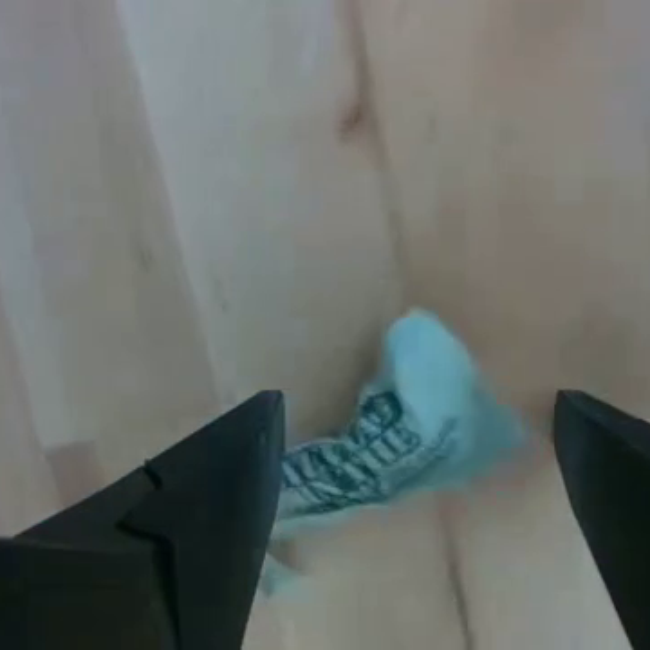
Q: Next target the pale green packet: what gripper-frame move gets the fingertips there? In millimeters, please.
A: 1 mm left; 1 mm down; 3 mm back
